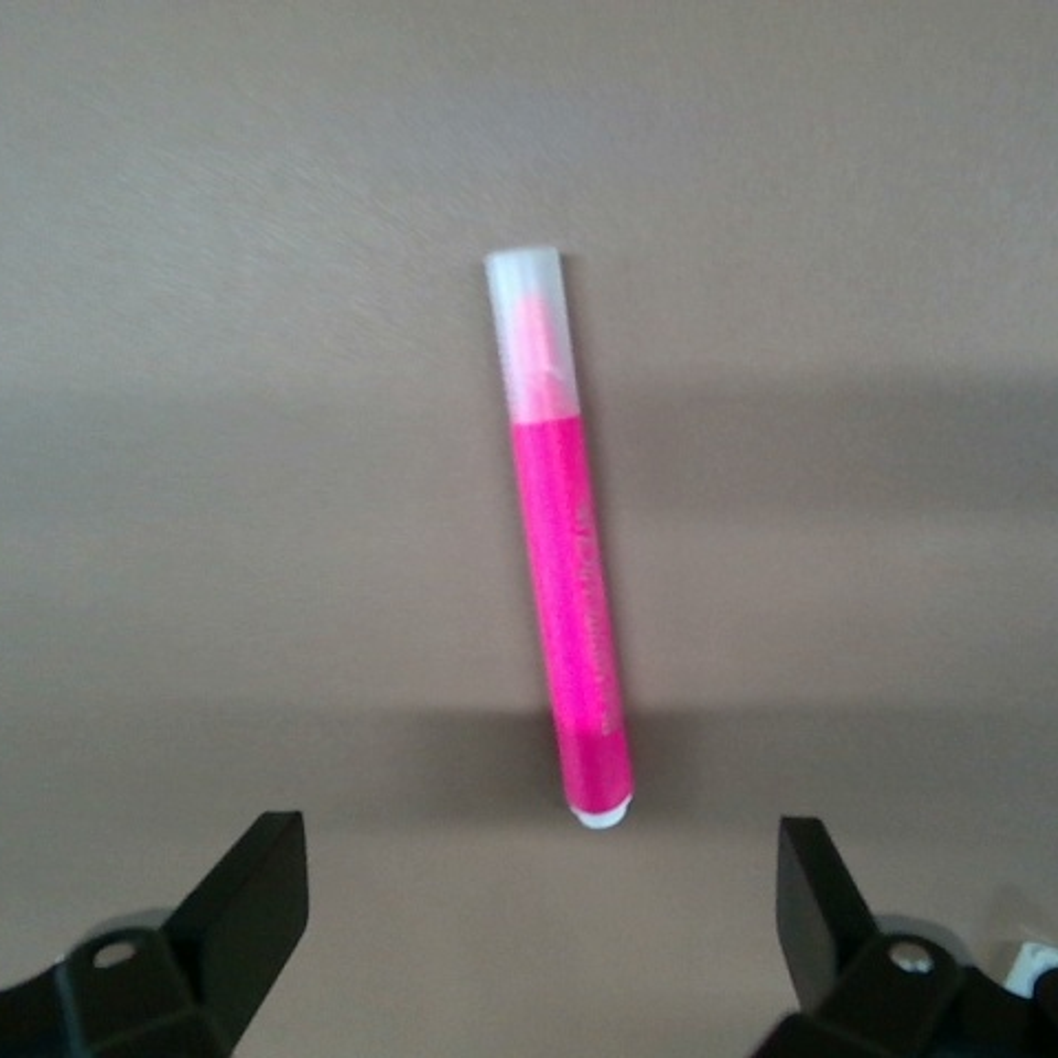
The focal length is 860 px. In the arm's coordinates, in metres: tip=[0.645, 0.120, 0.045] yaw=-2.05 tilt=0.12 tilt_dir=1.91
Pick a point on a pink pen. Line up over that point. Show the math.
Pink pen: at (525, 276)
Going straight down, the gripper lands at: (570, 761)
Gap right in the image ≈ -0.007 m
Gap up in the image ≈ 0.108 m
Image right, in the arm's axes = (cos(yaw), sin(yaw)) = (cos(-2.05), sin(-2.05)) = (-0.461, -0.887)
Image up, in the arm's axes = (-sin(yaw), cos(yaw)) = (0.887, -0.461)
Move = gap right × image right + gap up × image up = -0.007 × (-0.461, -0.887) + 0.108 × (0.887, -0.461) = (0.099, -0.044) m
New position = tip + move = (0.645, 0.120) + (0.099, -0.044) = (0.744, 0.076) m
Distance to move = √(0.099² + (-0.044)²) = 0.108 m
Lined up to begin with (within 0.02 m)? 0.108 ≥ 0.02, so no
